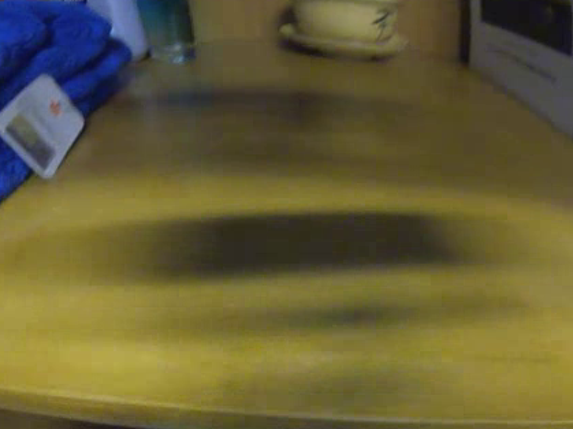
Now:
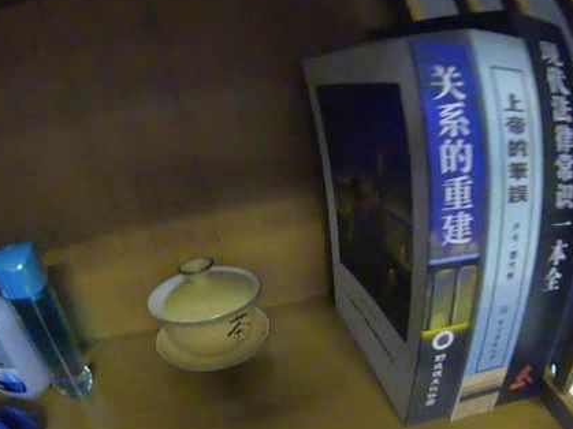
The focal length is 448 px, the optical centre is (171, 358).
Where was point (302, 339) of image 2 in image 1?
[441, 71]
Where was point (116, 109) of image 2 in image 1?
out of view
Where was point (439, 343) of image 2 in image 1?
out of view
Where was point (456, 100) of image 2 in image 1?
out of view
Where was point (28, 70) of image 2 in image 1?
out of view
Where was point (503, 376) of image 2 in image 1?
out of view
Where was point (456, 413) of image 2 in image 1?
out of view
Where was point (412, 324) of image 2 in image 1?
out of view
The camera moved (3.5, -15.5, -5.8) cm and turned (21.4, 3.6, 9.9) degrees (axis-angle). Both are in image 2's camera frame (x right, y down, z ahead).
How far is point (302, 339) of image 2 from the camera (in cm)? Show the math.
Same point in image 1: (441, 71)
Lens distortion: too large to triangulate
Depth ~ 36.0 cm
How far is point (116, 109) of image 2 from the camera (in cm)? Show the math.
Same point in image 1: out of view, so can't triangulate
Depth ~ 30.2 cm
